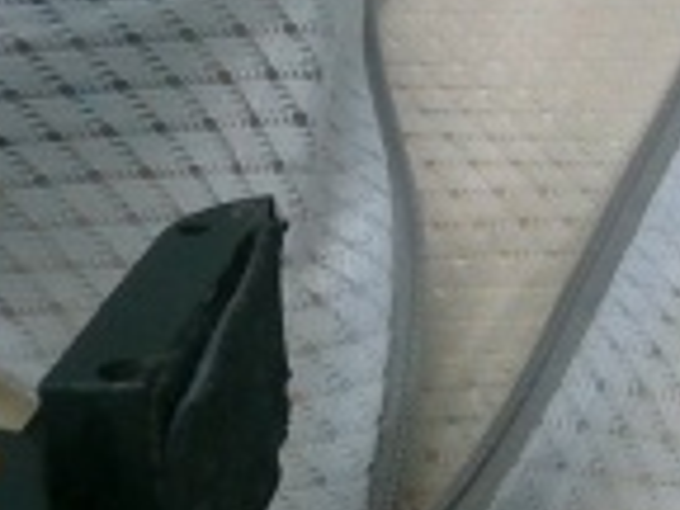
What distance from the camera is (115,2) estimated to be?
0.472ft

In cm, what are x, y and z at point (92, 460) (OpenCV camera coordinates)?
(-1.6, 1.4, 7.3)

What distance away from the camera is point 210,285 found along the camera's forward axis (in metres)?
0.086

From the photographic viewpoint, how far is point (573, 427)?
16.0 cm

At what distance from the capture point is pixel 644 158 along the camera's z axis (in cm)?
17.9

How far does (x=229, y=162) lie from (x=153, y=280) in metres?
0.069

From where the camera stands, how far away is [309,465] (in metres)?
0.157

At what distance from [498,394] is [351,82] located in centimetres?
5.7

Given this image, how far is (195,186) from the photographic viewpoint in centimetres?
15.6

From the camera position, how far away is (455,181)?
18.2 centimetres

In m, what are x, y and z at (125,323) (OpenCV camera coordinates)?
(-0.016, 0.005, 0.081)

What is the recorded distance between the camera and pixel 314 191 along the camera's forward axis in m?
0.158

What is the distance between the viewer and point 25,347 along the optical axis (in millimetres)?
167

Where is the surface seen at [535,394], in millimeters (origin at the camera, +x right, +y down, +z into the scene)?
(31, 22, 162)

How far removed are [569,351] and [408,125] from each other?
0.052m

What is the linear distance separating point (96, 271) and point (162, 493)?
94 millimetres

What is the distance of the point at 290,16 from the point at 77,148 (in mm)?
36

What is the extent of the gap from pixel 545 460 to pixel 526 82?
7.1cm
